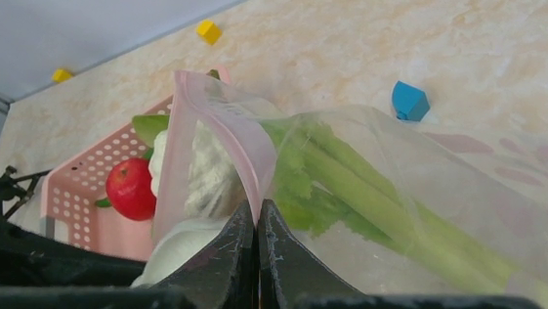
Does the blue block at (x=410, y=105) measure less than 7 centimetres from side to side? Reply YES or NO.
YES.
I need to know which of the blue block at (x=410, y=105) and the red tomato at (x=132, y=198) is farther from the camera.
The red tomato.
